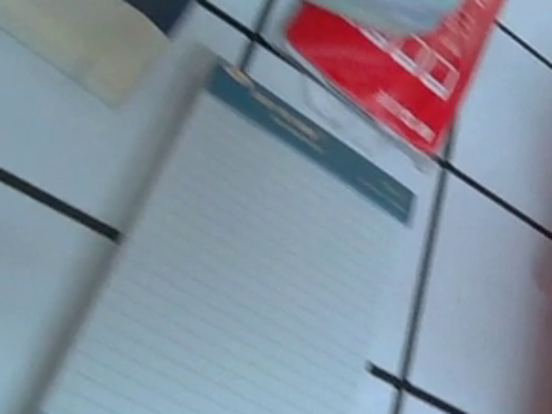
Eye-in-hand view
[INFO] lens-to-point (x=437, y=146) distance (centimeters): 30.8
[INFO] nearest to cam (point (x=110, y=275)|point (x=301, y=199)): point (x=110, y=275)
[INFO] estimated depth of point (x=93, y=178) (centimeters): 23.4
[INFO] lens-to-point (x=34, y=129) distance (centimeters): 22.9
